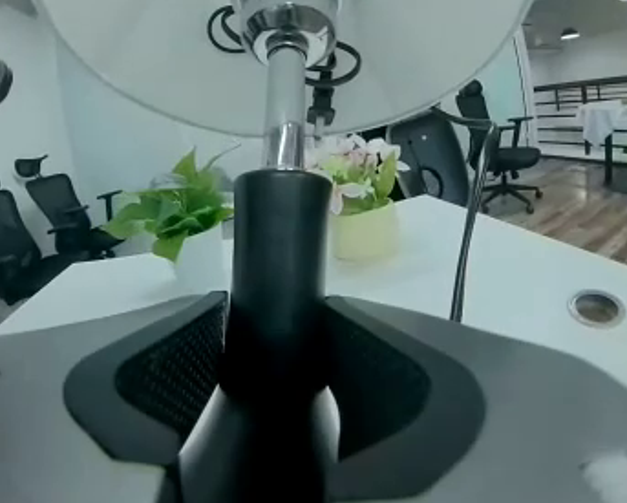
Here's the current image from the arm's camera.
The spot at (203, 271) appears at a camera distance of 15.9 in.
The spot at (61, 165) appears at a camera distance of 71.3 in.
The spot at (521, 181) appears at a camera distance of 91.7 in.
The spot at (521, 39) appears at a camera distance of 92.1 in.
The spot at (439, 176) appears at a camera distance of 41.2 in.
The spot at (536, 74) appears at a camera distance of 109.4 in.
